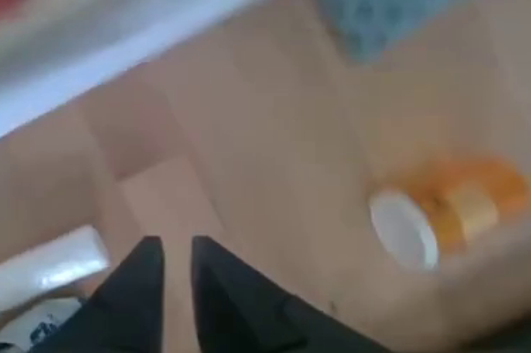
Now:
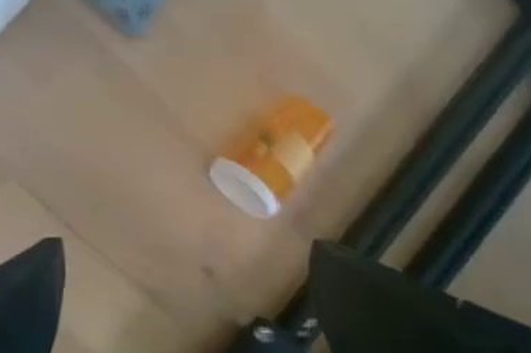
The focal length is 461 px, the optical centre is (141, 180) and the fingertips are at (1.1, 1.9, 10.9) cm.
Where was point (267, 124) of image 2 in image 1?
[444, 180]
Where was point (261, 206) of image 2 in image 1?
[419, 255]
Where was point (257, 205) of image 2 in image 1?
[414, 252]
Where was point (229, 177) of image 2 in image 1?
[395, 215]
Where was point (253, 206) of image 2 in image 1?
[407, 253]
